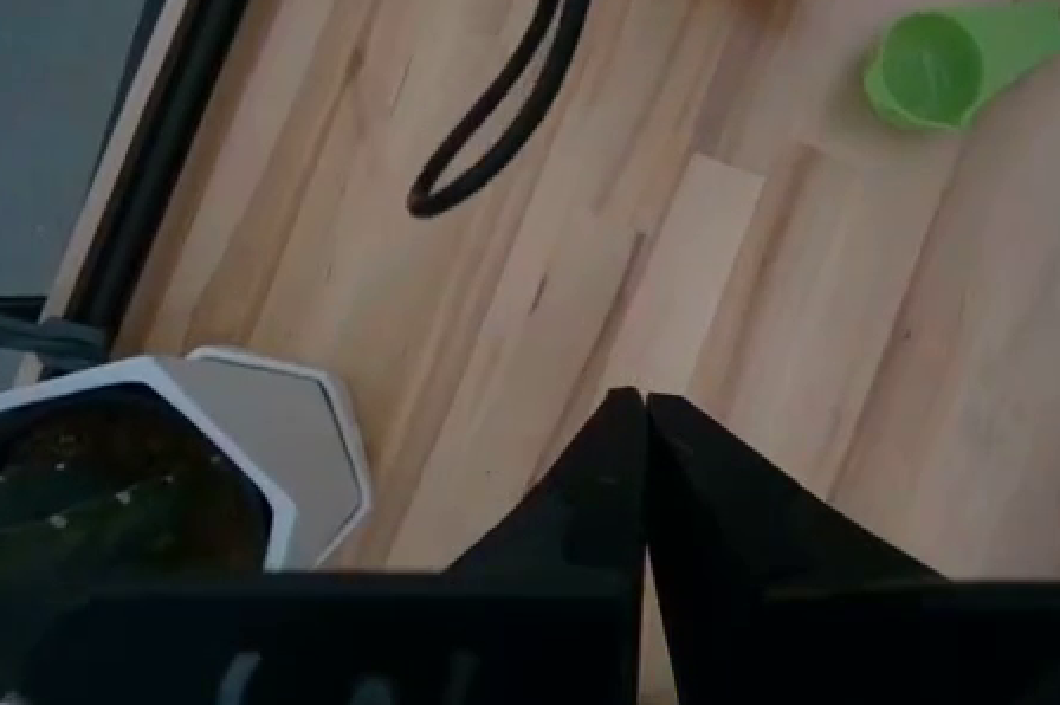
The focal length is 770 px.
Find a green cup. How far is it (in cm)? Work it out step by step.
Pixel: (954, 55)
Endpoints: (964, 10), (976, 115)
Span in the image = sqrt((976 - 964)^2 + (115 - 10)^2) = 106 px
Physical span ≈ 5.4 cm
Depth = focal length * physical span / span in the image = 770 * 5.4 / 106 = 39.2 cm
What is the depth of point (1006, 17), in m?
0.391
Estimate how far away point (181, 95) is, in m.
0.394
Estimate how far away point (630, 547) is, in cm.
6.3
